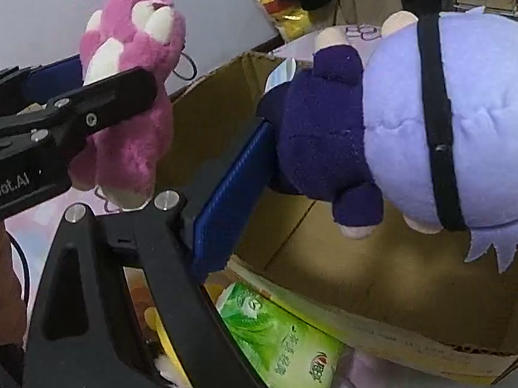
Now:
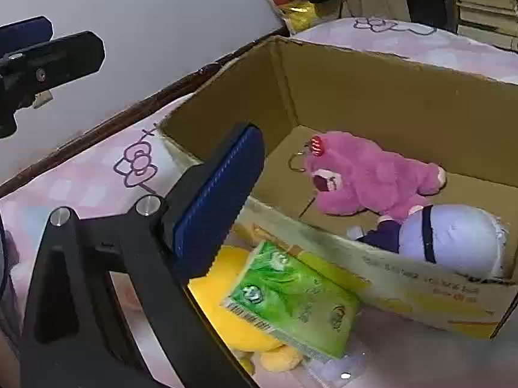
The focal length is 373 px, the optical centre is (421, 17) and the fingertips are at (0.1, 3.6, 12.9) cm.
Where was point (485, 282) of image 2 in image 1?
[476, 351]
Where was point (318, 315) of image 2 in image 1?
[297, 365]
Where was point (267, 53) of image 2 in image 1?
[239, 74]
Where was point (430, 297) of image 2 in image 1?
[416, 355]
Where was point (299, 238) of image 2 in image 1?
[267, 288]
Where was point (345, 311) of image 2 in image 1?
[326, 360]
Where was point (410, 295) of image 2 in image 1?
[394, 350]
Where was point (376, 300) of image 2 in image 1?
[361, 346]
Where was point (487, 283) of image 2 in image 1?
[478, 352]
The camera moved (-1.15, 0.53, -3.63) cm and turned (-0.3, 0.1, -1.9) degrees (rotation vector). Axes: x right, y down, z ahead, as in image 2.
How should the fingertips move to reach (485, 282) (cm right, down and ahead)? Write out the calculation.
Same point in image 1: (476, 351)
Lens distortion: too large to triangulate
Estimated depth: about 12.2 cm
Right of the camera: about 2.6 cm
Down from the camera: about 10.8 cm
From the fingertips = (right, down, depth) - fingertips = (2.6, 10.8, 12.2) - (0.1, 3.6, 12.9) = (2.5, 7.2, -0.7) cm
Would the fingertips close on that exact spot? no
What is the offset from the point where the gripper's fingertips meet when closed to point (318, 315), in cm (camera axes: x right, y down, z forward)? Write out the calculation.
Same point in image 1: (297, 365)
Lens distortion: too large to triangulate
Estimated depth: about 15.8 cm
Right of the camera: about -5.9 cm
Down from the camera: about 17.2 cm
From the fingertips = (right, down, depth) - fingertips = (-5.9, 17.2, 15.8) - (0.1, 3.6, 12.9) = (-6.0, 13.6, 2.9) cm
Would the fingertips close on that exact spot? no
